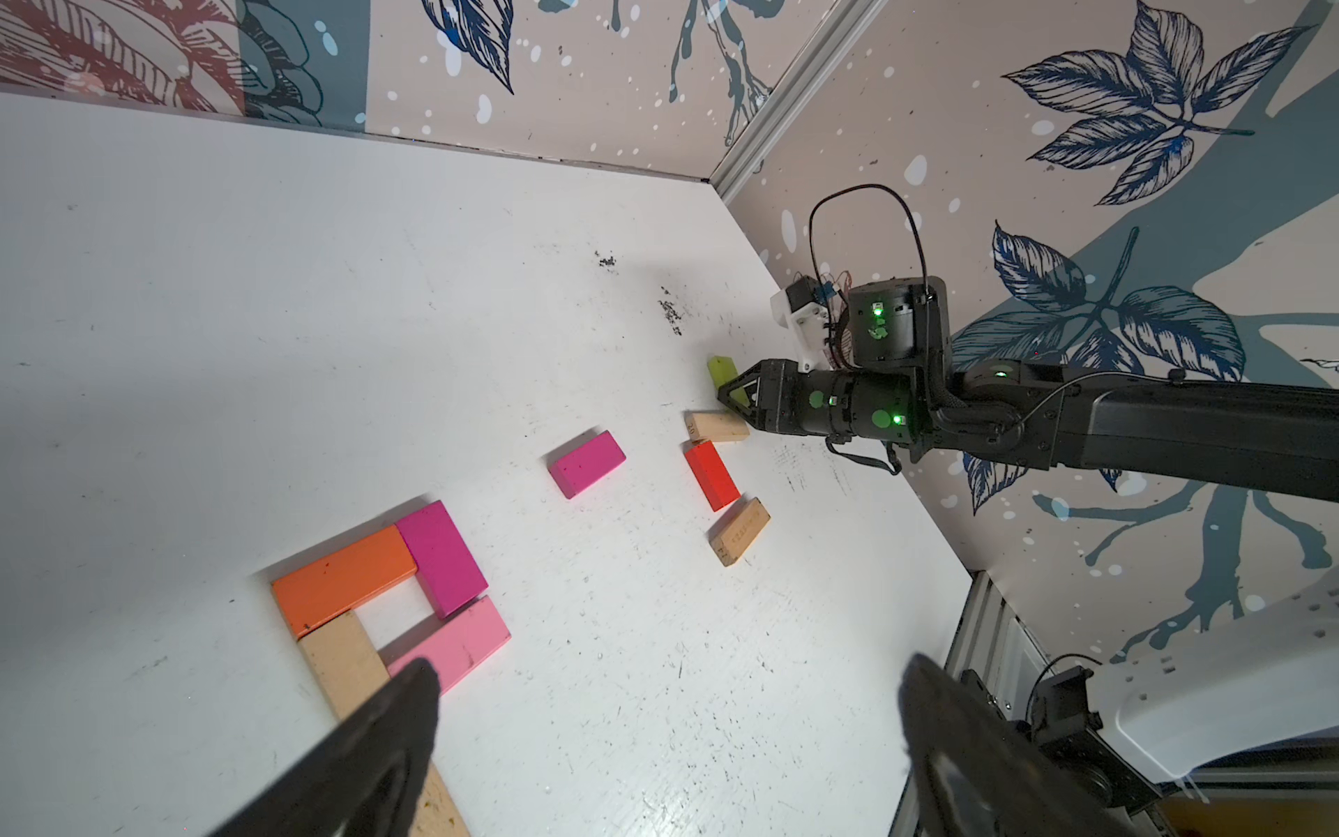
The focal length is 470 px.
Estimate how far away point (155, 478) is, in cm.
23.6
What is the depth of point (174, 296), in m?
0.28
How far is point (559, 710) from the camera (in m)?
0.29
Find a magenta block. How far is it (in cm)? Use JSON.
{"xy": [597, 457], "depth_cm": 38.0}
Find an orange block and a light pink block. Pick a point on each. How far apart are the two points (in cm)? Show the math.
Orange block: pixel (332, 585), depth ≈ 24.5 cm
Light pink block: pixel (462, 643), depth ≈ 26.6 cm
Difference in the image plane ≈ 7.0 cm
Depth difference = 26.6 - 24.5 = 2.1 cm
Straight-line distance = √(difference in the image plane² + depth difference²) = √(7.0² + 2.1²) = 7.3 cm
